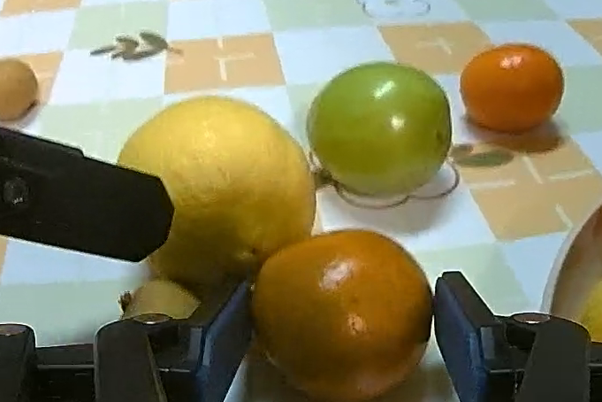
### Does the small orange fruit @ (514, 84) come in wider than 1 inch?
yep

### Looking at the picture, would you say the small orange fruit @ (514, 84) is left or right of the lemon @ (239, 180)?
right

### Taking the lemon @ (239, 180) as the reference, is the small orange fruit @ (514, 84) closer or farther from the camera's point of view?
farther

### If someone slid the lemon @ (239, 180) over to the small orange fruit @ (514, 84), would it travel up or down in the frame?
up

